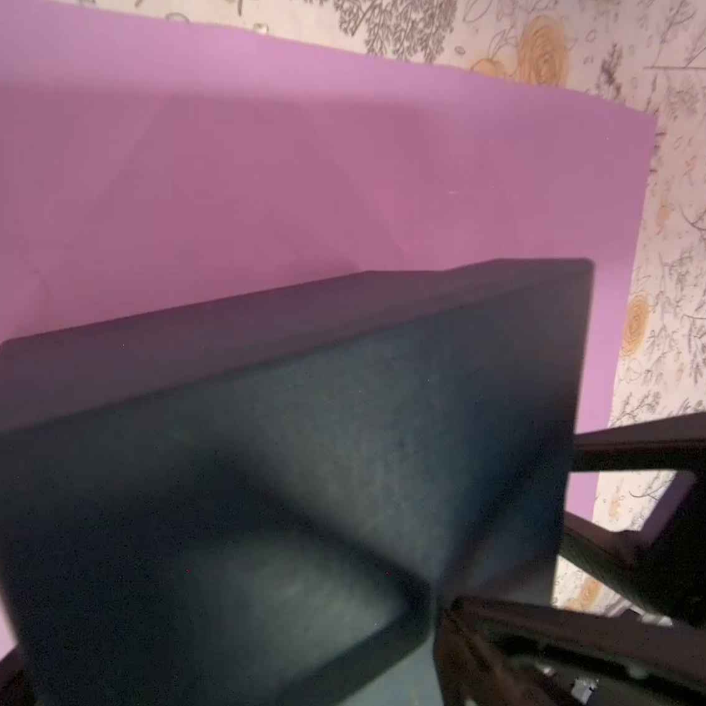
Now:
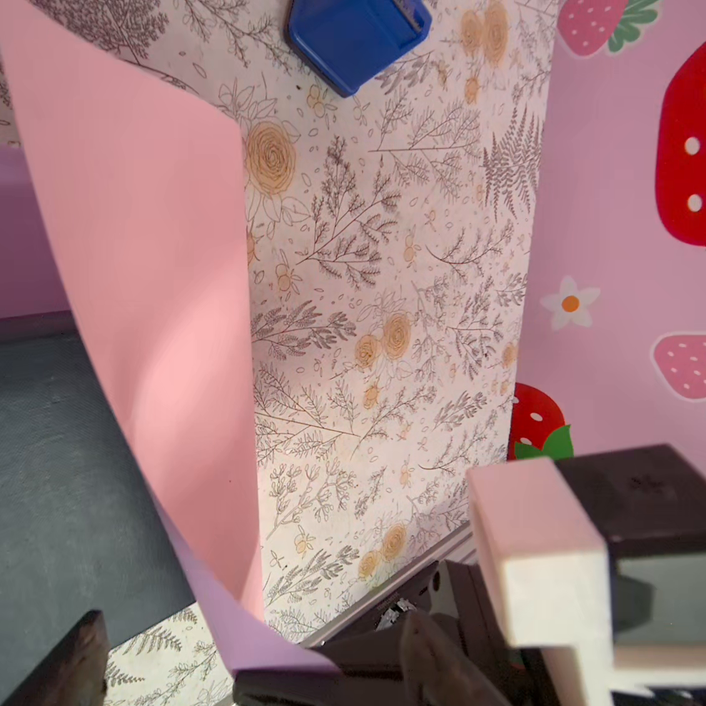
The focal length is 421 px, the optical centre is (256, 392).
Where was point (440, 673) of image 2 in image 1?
on the gripper
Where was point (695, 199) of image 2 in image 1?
out of view
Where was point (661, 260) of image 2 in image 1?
out of view
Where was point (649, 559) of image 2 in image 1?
moved
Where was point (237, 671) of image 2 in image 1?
moved
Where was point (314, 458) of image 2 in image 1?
hidden
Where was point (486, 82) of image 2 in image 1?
out of view
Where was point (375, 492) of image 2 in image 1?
hidden
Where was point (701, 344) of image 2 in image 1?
out of view
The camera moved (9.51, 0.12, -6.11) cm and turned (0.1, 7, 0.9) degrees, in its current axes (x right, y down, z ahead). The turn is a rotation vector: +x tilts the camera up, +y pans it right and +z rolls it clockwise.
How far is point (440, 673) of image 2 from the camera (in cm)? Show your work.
Match in image 1: it moves with the camera, so can't triangulate
Depth ≈ 7.4 cm
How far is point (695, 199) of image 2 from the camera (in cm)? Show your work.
Match in image 1: out of view, so can't triangulate
Depth ≈ 42.6 cm
